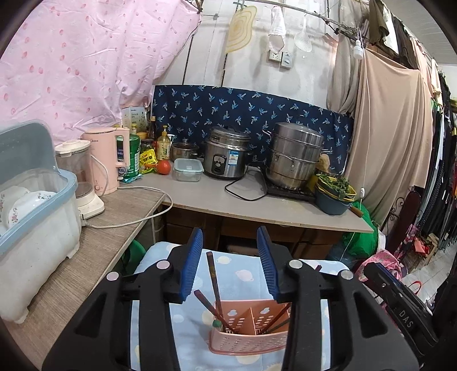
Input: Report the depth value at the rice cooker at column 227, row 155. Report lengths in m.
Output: 0.89 m
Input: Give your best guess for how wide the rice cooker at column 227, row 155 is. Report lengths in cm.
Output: 23 cm
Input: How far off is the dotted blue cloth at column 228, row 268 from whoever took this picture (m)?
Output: 0.46 m
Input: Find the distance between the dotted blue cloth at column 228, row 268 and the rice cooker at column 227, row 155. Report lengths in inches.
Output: 23 in
